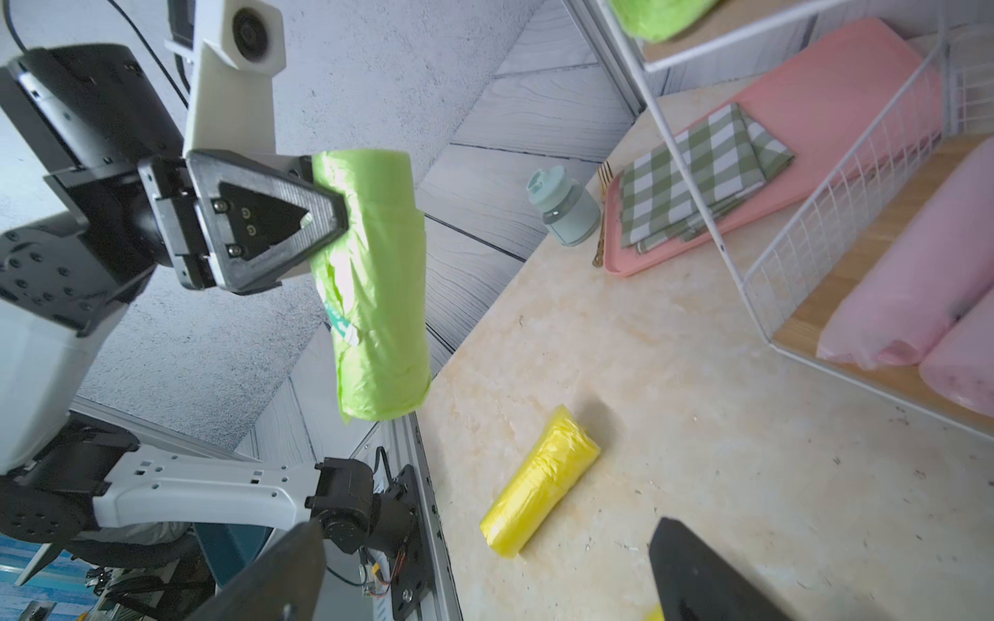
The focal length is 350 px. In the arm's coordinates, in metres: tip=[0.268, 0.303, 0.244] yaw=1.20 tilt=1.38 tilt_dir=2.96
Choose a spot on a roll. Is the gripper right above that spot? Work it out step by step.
Roll: at (564, 454)
Going straight down, the gripper lands: below the image
Offset right in the image ≈ -0.088 m
Offset up in the image ≈ 0.134 m
Image right, in the arm's axes = (cos(yaw), sin(yaw)) = (cos(1.20), sin(1.20)) = (0.362, 0.932)
Image up, in the arm's axes = (-sin(yaw), cos(yaw)) = (-0.932, 0.362)
Move = offset right × image right + offset up × image up = -0.088 × (0.362, 0.932) + 0.134 × (-0.932, 0.362) = (-0.157, -0.034) m
Target = tip + move = (0.268, 0.303) + (-0.157, -0.034) = (0.111, 0.269) m
Distance to move = √((-0.157)² + (-0.034)²) = 0.161 m
Lined up (within 0.02 m)? 0.161 ≥ 0.02, so no
